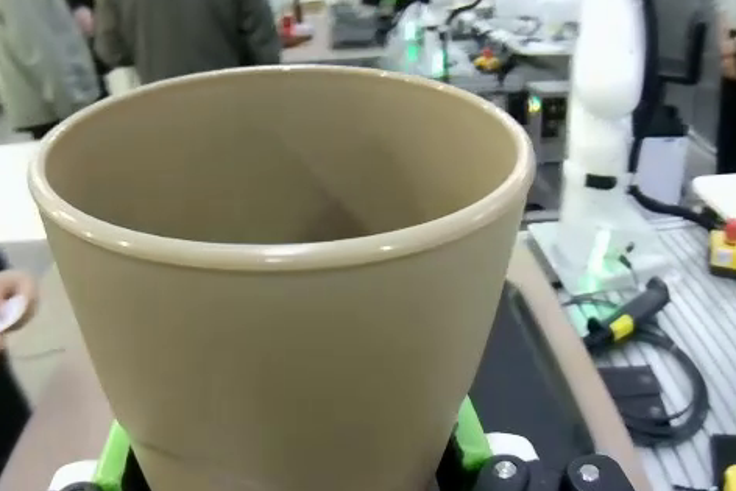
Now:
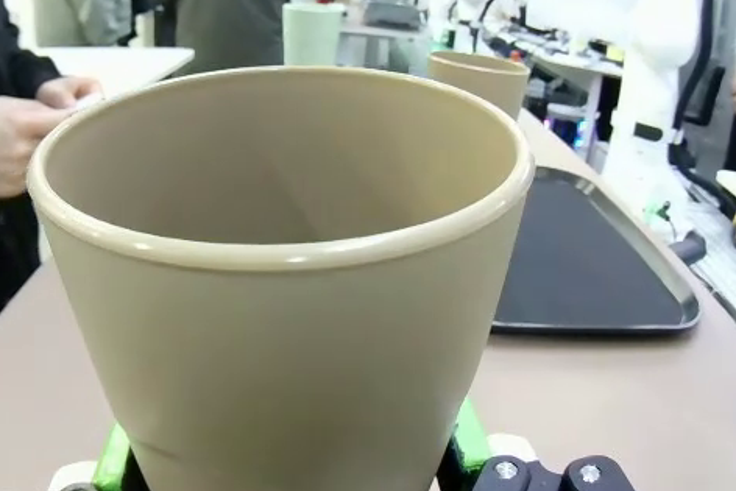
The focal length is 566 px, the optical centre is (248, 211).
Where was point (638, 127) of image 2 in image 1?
[589, 178]
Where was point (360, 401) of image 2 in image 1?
on the gripper
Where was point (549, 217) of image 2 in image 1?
hidden
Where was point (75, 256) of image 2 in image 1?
on the gripper
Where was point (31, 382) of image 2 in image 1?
out of view
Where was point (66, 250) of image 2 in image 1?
on the gripper
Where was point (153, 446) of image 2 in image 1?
on the gripper
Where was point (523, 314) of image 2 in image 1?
out of view
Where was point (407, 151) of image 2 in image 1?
moved
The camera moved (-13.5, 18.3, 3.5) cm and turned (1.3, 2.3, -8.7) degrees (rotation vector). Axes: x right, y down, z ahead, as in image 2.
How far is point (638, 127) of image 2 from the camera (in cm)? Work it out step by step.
In image 1: (589, 178)
Lens distortion: too large to triangulate
Depth ≈ 76.1 cm
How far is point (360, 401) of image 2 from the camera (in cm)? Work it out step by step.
In image 1: it moves with the camera, so can't triangulate
Depth ≈ 6.9 cm
